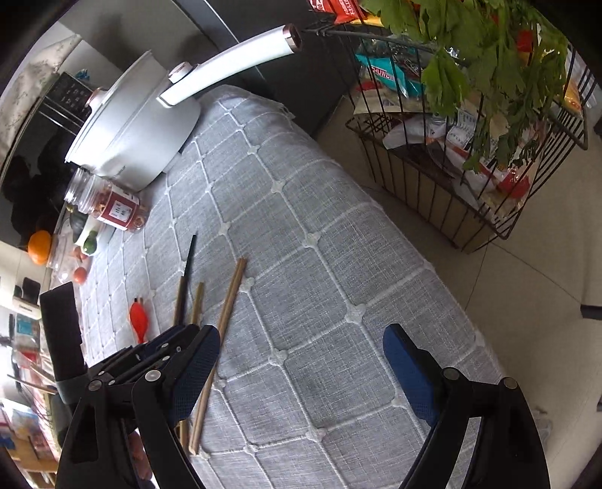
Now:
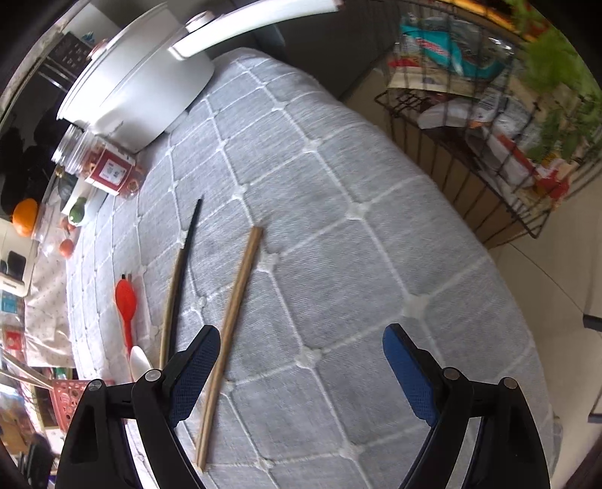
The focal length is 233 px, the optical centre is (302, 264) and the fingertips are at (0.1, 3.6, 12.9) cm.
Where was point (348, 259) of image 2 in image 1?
[304, 279]
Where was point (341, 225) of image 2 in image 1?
[298, 252]
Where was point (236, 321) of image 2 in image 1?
[225, 332]
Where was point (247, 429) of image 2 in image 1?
[236, 418]
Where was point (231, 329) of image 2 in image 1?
[222, 337]
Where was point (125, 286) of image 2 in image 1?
[138, 308]
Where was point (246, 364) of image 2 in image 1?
[234, 365]
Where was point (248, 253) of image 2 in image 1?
[235, 279]
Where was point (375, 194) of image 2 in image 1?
[324, 225]
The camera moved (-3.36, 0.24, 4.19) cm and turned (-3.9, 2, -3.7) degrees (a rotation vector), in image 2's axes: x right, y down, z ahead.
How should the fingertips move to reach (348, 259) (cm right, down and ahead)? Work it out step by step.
Match in image 1: (304, 279)
Lens distortion: small
Without the rotation = (304, 279) rotated by (3.9, -2, 3.7) degrees = (295, 263)
Shift in x = 295 − 348 = -53 px
Pixels from centre = 295 − 302 = -7 px
Depth = (focal length × move right − pixels from centre × move ahead) ÷ shift = (233 × (-3.36) − (-7) × 4.19) ÷ (-53) = (-782.88 − (-29.33)) ÷ (-53) = -753.55 ÷ (-53) = 14.2 cm
Right of the camera = (x − centre x) × depth ÷ focal length = (348 − 302) × 14.2 ÷ 233 = 2.8 cm
Down from the camera = (y − centre y) × depth ÷ focal length = (259 − 264) × 14.2 ÷ 233 = -0.3 cm
Offset = (right, down, depth) − fingertips = (2.8, -0.3, 14.2) − (0.1, 3.6, 12.9) = (2.7, -3.9, 1.3) cm
Would closing now pinch that exact spot? no
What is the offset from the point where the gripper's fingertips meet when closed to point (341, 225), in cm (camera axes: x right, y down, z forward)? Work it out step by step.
Match in image 1: (298, 252)
Lens distortion: small
Without the rotation = (298, 252) rotated by (3.9, -2, 3.7) degrees = (291, 236)
Shift in x = 291 − 341 = -50 px
Pixels from centre = 291 − 302 = -11 px
Depth = (focal length × move right − pixels from centre × move ahead) ÷ shift = (233 × (-3.36) − (-11) × 4.19) ÷ (-50) = (-782.88 − (-46.09)) ÷ (-50) = -736.79 ÷ (-50) = 14.7 cm
Right of the camera = (x − centre x) × depth ÷ focal length = (341 − 302) × 14.7 ÷ 233 = 2.5 cm
Down from the camera = (y − centre y) × depth ÷ focal length = (225 − 264) × 14.7 ÷ 233 = -2.5 cm
Offset = (right, down, depth) − fingertips = (2.5, -2.5, 14.7) − (0.1, 3.6, 12.9) = (2.4, -6.1, 1.8) cm
Would closing now pinch that exact spot? no
